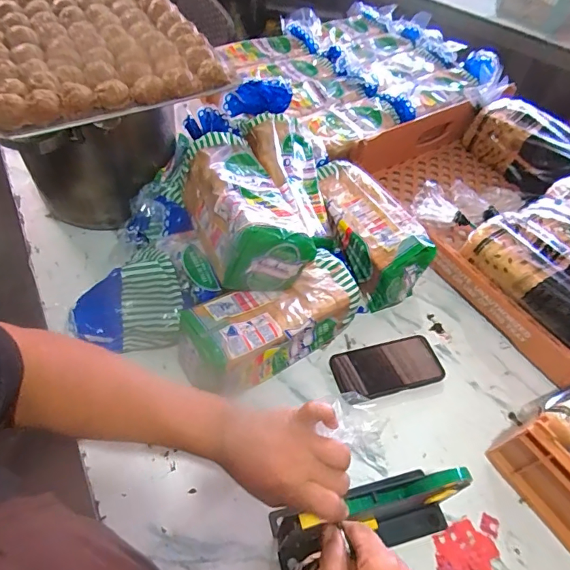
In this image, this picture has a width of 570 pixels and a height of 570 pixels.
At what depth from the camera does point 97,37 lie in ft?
2.066

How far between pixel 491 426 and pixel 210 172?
56.6 centimetres

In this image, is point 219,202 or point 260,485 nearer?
point 260,485

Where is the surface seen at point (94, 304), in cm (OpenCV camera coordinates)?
(-26.9, 2.6, 60.6)

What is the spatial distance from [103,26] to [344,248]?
1.735ft

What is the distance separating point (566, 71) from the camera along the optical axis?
1.720 meters

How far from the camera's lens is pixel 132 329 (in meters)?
0.635

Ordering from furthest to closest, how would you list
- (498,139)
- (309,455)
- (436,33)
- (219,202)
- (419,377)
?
(436,33) > (498,139) > (419,377) > (219,202) > (309,455)

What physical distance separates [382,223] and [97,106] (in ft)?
1.564

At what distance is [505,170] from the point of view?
1008mm

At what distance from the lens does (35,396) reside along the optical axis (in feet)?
1.091

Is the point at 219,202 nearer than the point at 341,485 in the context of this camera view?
No

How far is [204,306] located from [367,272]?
282 mm

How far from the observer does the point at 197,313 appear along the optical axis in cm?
61.5

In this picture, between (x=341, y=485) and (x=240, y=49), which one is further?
(x=240, y=49)

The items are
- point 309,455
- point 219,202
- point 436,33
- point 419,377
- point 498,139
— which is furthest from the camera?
point 436,33

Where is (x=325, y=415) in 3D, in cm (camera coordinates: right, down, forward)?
(3.3, 10.9, 38.0)

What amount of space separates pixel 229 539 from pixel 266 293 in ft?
1.040

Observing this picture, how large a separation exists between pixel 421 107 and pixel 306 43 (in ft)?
1.260

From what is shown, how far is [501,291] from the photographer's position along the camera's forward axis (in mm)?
734

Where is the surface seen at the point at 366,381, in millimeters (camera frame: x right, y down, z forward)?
(124, 147, 695)

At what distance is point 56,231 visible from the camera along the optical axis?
829 millimetres

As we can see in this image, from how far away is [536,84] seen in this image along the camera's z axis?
1.800 m
